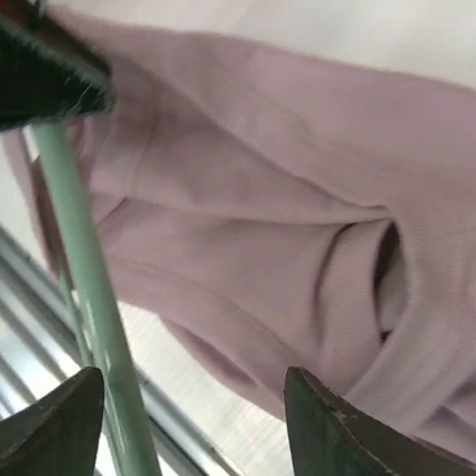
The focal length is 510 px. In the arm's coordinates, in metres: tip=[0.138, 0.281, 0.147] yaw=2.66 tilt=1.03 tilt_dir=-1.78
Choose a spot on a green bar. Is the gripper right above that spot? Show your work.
Green bar: pixel (132, 444)
Going straight down, the gripper lands at: (302, 367)
Offset right in the image ≈ -0.019 m
Offset up in the image ≈ -0.021 m
Image right, in the arm's axes = (cos(yaw), sin(yaw)) = (cos(2.66), sin(2.66)) = (-0.886, 0.463)
Image up, in the arm's axes = (-sin(yaw), cos(yaw)) = (-0.463, -0.886)
Move = offset right · image right + offset up · image up = -0.019 · (-0.886, 0.463) + (-0.021) · (-0.463, -0.886) = (0.027, 0.010) m
Target = tip + move = (0.138, 0.281) + (0.027, 0.010) = (0.165, 0.291) m
Length of the move = √(0.027² + 0.010²) = 0.029 m
Lined up (within 0.02 m)? 0.029 ≥ 0.02, so no
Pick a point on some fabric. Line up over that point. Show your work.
Fabric: pixel (404, 236)
Going straight down, the gripper lands at: (302, 367)
Offset right in the image ≈ 0.057 m
Offset up in the image ≈ 0.053 m
Image right, in the arm's axes = (cos(yaw), sin(yaw)) = (cos(2.66), sin(2.66)) = (-0.886, 0.463)
Image up, in the arm's axes = (-sin(yaw), cos(yaw)) = (-0.463, -0.886)
Move = offset right · image right + offset up · image up = 0.057 · (-0.886, 0.463) + 0.053 · (-0.463, -0.886) = (-0.075, -0.021) m
Target = tip + move = (0.138, 0.281) + (-0.075, -0.021) = (0.063, 0.260) m
Length of the move = √((-0.075)² + (-0.021)²) = 0.078 m
Lined up already (within 0.02 m)? 0.078 ≥ 0.02, so no
